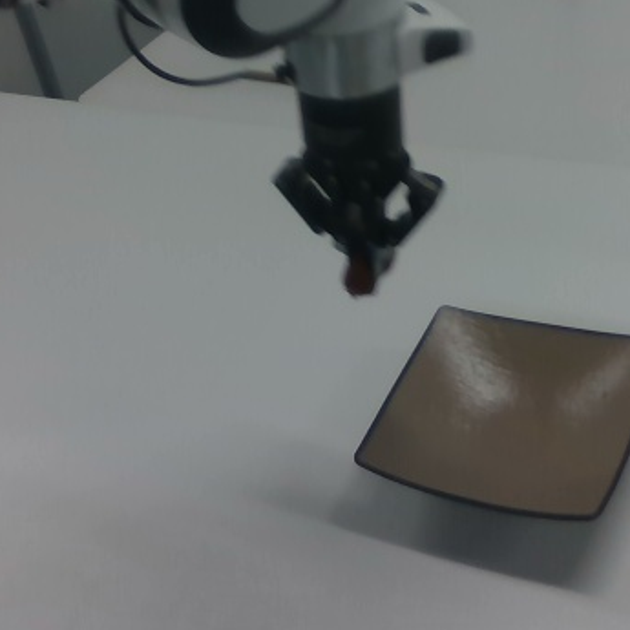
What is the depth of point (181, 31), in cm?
66.0
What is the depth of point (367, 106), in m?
0.753
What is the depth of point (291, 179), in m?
0.837
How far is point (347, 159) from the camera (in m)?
0.774
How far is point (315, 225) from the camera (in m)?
0.849
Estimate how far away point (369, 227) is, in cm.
83.2
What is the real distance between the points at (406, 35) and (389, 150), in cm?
8.7
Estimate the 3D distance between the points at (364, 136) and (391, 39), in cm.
7.2
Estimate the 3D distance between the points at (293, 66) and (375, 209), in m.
0.131
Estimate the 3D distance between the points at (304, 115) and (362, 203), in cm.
8.4
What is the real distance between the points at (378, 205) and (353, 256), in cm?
5.7
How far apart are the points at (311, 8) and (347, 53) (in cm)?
6.7
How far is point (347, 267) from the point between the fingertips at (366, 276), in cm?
2.1
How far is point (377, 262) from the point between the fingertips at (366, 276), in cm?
2.6
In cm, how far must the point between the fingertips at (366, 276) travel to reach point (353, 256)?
2.7
